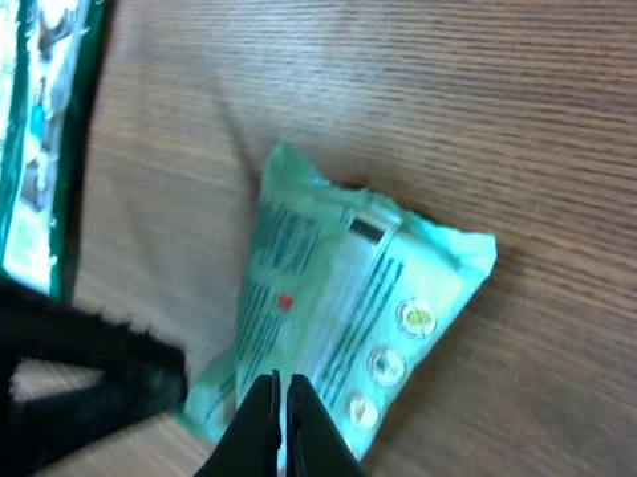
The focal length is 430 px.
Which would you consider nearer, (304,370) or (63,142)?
(304,370)

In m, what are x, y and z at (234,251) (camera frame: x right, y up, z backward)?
(-0.040, -0.006, -0.199)

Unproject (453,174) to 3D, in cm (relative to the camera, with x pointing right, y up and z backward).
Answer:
(4.4, 2.1, -14.7)

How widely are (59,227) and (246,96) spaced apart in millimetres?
159

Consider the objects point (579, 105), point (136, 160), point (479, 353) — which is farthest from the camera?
point (136, 160)

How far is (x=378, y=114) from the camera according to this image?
15.8cm

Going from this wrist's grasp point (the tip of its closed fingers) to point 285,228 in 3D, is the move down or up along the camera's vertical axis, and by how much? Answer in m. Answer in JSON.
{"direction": "up", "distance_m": 0.038}

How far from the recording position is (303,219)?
14.4 cm

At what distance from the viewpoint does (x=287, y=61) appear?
17.4 centimetres

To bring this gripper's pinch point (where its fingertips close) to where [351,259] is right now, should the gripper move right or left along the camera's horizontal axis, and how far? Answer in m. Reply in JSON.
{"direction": "right", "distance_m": 0.018}

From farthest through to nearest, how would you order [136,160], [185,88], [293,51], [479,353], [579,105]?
1. [136,160]
2. [185,88]
3. [293,51]
4. [479,353]
5. [579,105]

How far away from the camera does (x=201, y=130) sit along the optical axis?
201mm

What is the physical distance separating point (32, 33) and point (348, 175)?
231 mm

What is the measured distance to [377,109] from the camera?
15.8 cm

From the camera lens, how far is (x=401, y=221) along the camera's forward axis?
13.9 centimetres

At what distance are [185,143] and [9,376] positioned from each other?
12.9 centimetres

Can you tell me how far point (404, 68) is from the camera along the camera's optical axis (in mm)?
151

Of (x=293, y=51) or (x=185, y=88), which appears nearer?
(x=293, y=51)

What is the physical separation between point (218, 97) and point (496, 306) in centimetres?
14.4

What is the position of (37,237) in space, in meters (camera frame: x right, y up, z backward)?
(-0.182, 0.000, -0.264)

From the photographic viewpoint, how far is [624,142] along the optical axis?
0.124 m

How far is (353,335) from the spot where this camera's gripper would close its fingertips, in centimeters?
5.1

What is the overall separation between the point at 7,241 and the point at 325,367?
266 mm

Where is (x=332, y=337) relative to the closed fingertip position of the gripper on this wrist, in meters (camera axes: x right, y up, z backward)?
(0.013, 0.002, -0.049)

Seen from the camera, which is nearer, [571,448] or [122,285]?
[571,448]

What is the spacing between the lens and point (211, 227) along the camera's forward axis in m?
0.204

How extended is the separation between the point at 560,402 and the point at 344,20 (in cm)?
14.9
